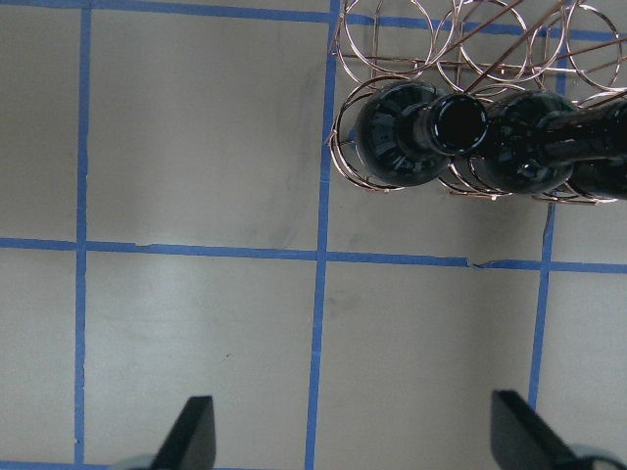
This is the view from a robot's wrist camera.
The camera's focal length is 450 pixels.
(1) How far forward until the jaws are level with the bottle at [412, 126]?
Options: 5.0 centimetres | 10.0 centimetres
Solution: 10.0 centimetres
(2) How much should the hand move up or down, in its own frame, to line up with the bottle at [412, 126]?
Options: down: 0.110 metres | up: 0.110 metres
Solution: up: 0.110 metres
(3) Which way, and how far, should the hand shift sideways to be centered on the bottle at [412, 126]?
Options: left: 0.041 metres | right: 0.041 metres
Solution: right: 0.041 metres
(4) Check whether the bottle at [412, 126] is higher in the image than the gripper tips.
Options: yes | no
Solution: yes
